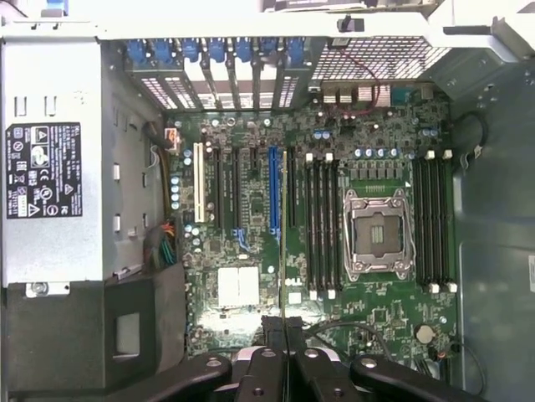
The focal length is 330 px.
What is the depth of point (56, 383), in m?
0.22
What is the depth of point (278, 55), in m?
0.27
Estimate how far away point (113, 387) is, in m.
0.22
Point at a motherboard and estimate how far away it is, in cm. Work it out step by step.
Pixel: (335, 190)
Edges: (177, 234), (452, 223)
Size in pixels = sqrt((452 - 177)**2 + (234 - 223)**2) = 275 px
Real size ~ 31.2 cm
Depth = focal length * real size / size in pixels = 330 * 31.2 / 275 = 37.4 cm
